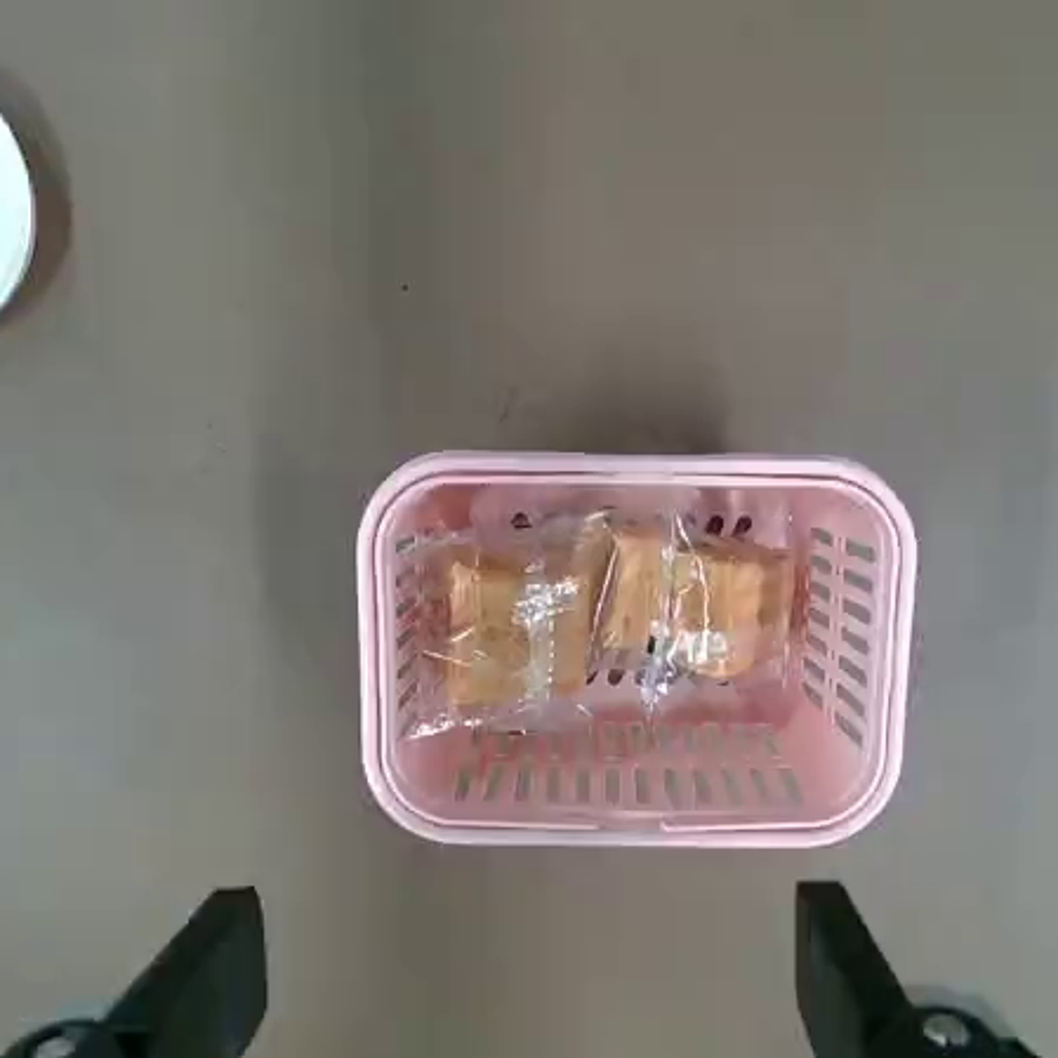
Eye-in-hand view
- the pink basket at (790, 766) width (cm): 24
